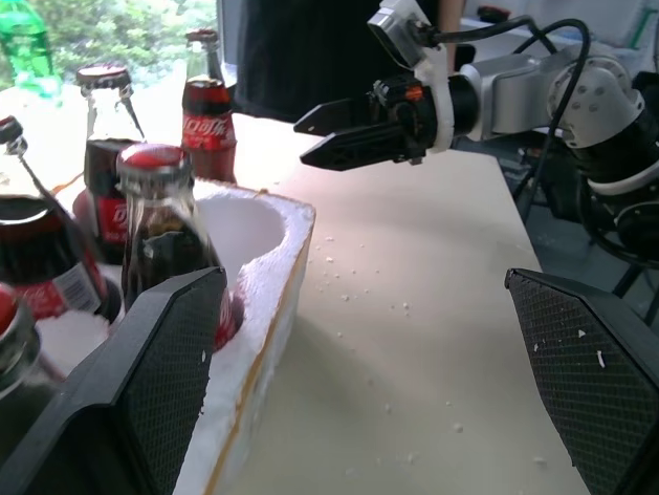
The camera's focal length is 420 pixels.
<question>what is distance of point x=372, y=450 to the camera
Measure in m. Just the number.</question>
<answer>0.252</answer>
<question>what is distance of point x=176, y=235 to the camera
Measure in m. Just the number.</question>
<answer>0.171</answer>
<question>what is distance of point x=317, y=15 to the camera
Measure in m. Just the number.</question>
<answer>0.819</answer>
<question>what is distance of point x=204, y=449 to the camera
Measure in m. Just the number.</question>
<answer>0.150</answer>
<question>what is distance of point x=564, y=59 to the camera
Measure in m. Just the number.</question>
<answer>0.305</answer>
